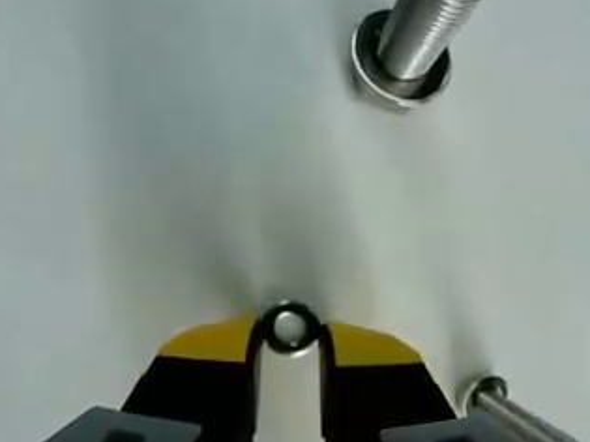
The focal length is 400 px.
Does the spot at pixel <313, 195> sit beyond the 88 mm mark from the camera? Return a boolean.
true
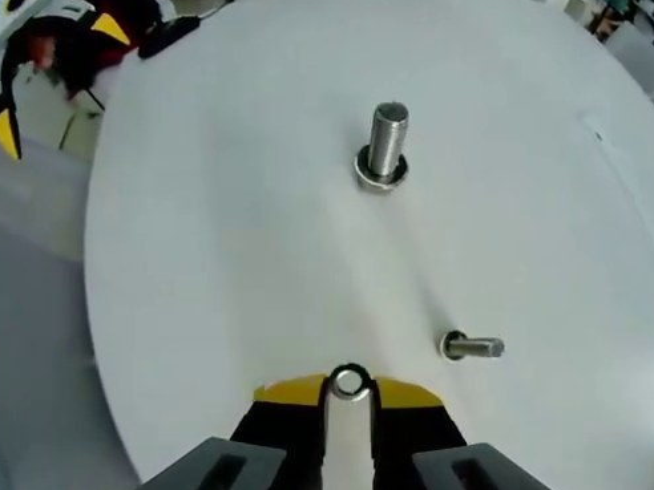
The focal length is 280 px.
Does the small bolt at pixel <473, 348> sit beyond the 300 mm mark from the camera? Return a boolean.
false
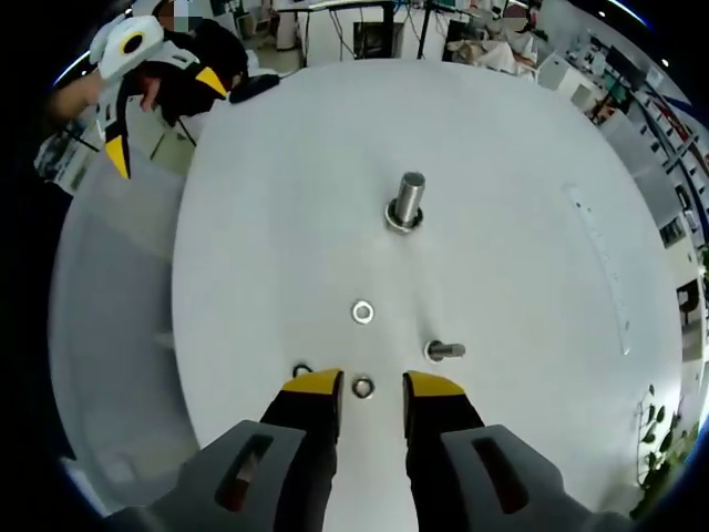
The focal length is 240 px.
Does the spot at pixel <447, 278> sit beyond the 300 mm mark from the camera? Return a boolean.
false
